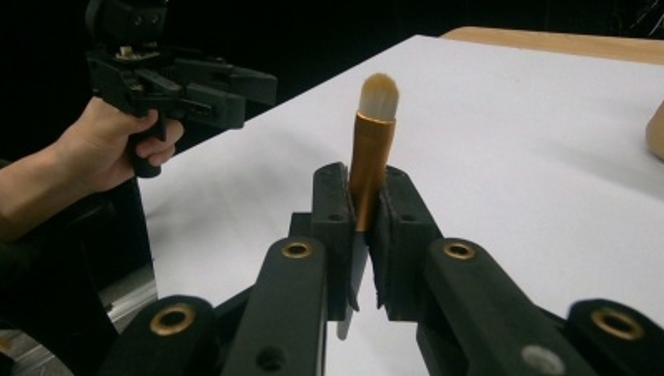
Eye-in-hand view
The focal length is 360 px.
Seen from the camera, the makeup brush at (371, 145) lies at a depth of 86 mm.
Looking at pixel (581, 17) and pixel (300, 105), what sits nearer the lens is pixel (300, 105).
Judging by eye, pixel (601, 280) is 201 mm from the camera.
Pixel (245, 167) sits 427 mm from the camera.
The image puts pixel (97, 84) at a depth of 256 mm.
